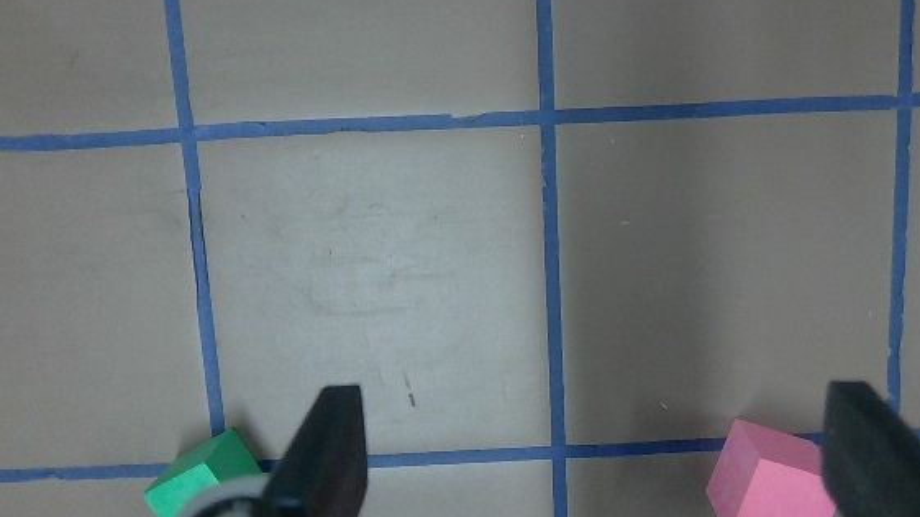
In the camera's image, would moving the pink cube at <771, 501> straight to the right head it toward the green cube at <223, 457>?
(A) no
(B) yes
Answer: A
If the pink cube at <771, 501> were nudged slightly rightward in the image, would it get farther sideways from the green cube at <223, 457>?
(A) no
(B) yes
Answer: B
